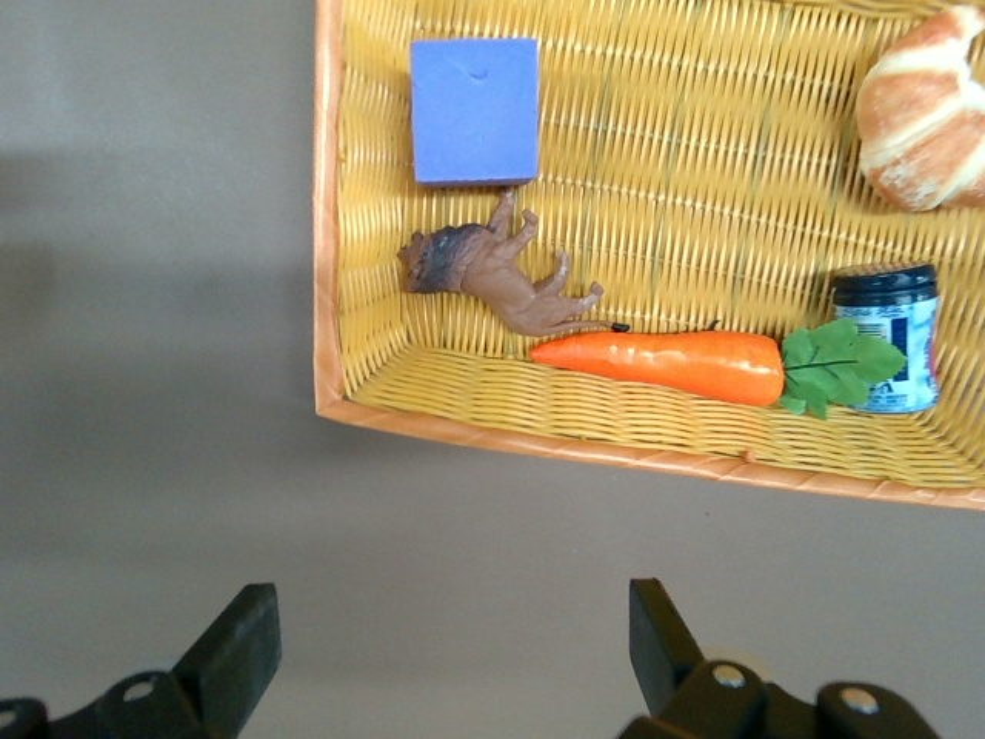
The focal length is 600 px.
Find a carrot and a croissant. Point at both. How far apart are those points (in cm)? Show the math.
Carrot: pixel (719, 365), depth ≈ 33.3 cm
Croissant: pixel (921, 103), depth ≈ 28.8 cm
Gap in the image plane ≈ 15.2 cm
Depth gap = 33.3 - 28.8 = 4.5 cm
Distance = sqrt(gap in the image plane^2 + depth gap^2) = sqrt(15.2^2 + 4.5^2) = 15.9 cm
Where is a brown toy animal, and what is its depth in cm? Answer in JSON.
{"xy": [470, 257], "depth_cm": 32.3}
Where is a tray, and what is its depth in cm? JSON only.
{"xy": [699, 188], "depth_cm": 34.2}
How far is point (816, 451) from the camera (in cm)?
33.3
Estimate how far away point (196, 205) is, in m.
0.354
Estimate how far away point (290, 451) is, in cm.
38.9
